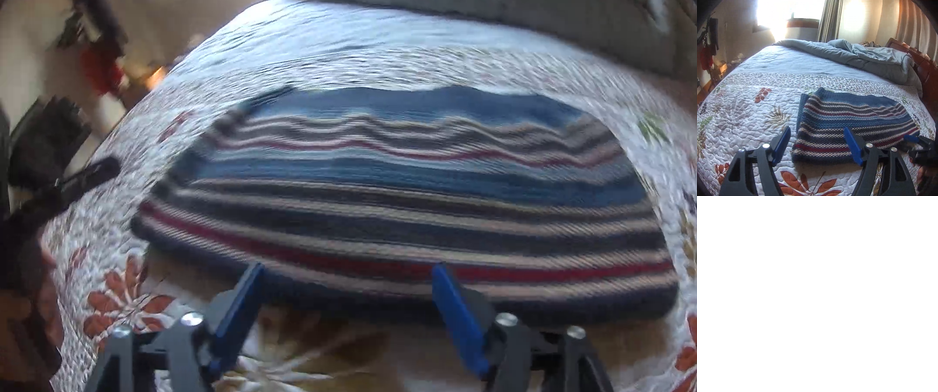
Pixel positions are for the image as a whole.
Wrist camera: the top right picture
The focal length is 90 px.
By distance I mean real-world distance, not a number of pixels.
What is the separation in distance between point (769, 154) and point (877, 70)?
90.6 cm

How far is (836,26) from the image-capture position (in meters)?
1.191

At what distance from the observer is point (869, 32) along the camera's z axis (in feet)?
4.435

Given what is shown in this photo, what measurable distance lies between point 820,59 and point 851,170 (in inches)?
33.33

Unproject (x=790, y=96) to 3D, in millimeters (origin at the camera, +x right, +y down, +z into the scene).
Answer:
(-103, -24, 345)

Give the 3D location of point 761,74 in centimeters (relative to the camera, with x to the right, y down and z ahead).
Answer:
(-34.1, -17.3, 46.8)

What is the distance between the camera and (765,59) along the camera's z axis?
66.8 centimetres

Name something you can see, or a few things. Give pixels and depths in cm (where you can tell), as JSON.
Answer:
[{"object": "wall", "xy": [734, 32]}, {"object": "rumpled grey duvet", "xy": [855, 59], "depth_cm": 71.7}, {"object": "quilted bedspread", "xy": [742, 114], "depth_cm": 23.1}, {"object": "wooden headboard", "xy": [920, 63]}]

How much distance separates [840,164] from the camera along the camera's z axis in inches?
6.64

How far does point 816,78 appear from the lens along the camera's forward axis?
51.0 cm

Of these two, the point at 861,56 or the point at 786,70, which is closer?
the point at 786,70

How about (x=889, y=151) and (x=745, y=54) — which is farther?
(x=745, y=54)

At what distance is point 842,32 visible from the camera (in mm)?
1345

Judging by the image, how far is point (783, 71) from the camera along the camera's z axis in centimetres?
53.9

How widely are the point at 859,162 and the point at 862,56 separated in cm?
86.4

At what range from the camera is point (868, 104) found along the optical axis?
0.324 m

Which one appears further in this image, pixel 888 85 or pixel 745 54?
pixel 745 54

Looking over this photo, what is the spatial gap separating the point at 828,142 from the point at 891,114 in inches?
11.22
